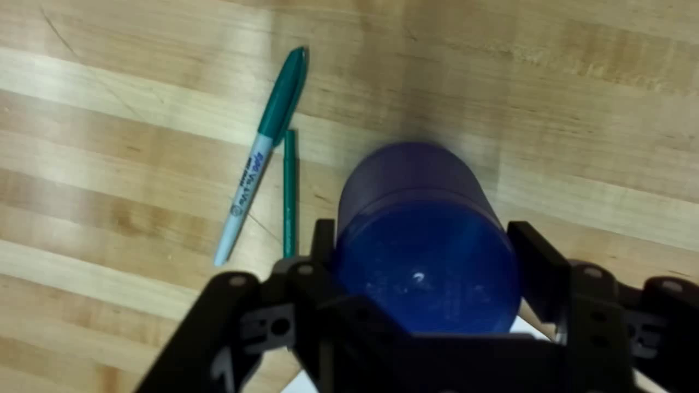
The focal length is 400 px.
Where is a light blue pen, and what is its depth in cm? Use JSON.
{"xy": [285, 94], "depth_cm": 22.2}
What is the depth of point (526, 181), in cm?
22.9
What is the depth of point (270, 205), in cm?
24.9
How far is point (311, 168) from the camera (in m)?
0.240
